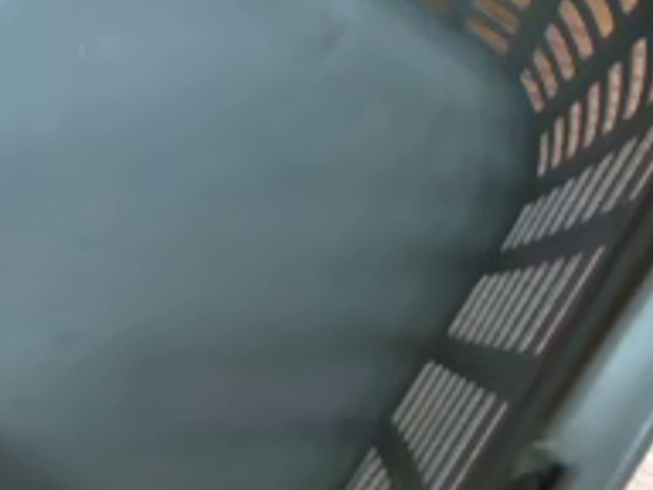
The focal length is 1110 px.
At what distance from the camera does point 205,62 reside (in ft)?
1.46

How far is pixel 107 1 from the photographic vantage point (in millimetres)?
448

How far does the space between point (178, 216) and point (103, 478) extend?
3.89 inches

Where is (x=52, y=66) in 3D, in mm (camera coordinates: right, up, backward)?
(-102, 69, -447)

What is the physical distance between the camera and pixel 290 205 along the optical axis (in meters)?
0.43

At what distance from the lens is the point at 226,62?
1.454ft

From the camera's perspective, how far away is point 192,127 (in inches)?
17.40

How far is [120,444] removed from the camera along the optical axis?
1.418 ft

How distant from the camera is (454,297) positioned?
42.1 centimetres

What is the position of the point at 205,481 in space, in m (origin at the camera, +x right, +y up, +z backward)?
(-0.041, -0.086, -0.426)

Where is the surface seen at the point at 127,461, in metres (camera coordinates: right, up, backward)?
(-0.070, -0.078, -0.431)

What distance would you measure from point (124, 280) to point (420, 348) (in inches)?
4.49

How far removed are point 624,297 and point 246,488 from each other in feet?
0.90

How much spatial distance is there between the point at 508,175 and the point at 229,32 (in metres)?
0.12

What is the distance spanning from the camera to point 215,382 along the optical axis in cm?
43.1

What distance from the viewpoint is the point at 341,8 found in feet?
1.45

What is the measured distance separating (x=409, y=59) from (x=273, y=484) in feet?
0.55

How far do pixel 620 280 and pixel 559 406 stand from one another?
2.5 cm
